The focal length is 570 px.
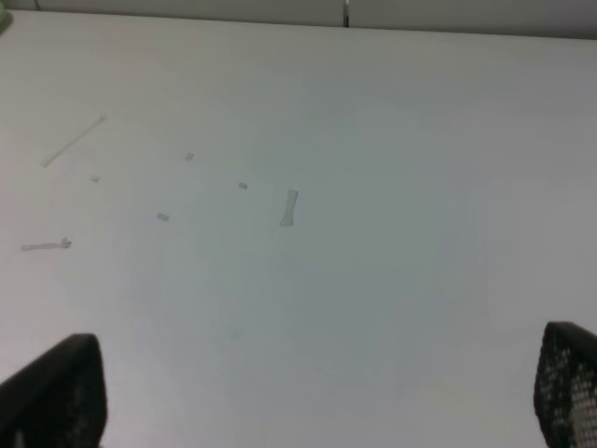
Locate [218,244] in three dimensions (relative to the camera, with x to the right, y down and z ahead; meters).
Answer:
(-0.064, 0.015, 0.445)

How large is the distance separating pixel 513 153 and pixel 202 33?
1.166 feet

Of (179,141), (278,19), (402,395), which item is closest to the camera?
(402,395)

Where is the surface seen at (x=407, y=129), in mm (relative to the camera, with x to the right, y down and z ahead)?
(98, -88, 527)

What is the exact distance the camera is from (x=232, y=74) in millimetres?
585

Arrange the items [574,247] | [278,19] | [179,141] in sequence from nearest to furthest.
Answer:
[574,247] < [179,141] < [278,19]

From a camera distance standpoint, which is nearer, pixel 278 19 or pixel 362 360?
pixel 362 360

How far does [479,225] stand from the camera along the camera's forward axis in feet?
1.493

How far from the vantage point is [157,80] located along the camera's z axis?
580 mm

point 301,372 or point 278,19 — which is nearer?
point 301,372

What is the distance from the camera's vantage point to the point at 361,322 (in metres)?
0.403

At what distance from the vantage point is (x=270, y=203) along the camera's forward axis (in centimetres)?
47.0

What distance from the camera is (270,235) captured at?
449 millimetres

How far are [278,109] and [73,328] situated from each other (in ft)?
0.893

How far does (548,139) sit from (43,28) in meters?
0.547

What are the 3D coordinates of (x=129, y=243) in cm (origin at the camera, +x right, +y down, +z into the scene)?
(-13.4, 1.5, 44.7)

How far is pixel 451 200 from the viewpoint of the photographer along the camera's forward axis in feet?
1.547

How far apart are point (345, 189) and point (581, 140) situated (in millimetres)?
220

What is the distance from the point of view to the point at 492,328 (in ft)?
1.308

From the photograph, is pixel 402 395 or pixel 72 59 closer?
pixel 402 395

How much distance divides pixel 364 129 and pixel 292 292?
0.189 metres

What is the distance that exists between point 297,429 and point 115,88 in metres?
0.388

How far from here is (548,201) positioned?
469 mm
